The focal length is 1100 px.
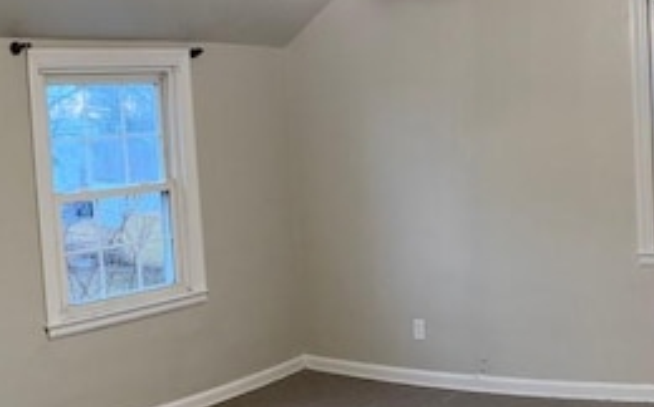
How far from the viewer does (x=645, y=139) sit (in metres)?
5.43

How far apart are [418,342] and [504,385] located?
0.58 m

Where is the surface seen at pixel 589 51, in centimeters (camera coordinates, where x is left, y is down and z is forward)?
(-132, -75, 551)

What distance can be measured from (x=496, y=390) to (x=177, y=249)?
191 cm

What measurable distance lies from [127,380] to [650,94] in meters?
3.00

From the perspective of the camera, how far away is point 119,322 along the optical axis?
220 inches

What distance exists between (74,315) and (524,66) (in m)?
2.59

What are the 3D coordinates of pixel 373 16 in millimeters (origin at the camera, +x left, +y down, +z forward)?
(-264, -1026, 6197)

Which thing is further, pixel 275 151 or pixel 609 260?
pixel 275 151

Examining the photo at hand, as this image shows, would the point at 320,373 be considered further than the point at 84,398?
Yes

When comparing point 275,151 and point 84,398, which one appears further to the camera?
point 275,151

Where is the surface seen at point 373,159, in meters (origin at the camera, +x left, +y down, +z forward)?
(-0.27, -0.24, 6.28)

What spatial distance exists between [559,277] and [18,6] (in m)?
2.93

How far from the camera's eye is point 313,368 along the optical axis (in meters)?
6.70

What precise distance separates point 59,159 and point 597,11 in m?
2.75

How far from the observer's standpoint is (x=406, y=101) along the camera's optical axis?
6105 mm

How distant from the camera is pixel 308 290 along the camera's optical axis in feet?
21.9

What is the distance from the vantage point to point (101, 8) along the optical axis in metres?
5.25

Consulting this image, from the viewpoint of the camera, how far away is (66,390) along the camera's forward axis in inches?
211

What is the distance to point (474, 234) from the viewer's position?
5928 millimetres

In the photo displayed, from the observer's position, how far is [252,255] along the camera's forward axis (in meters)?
6.36
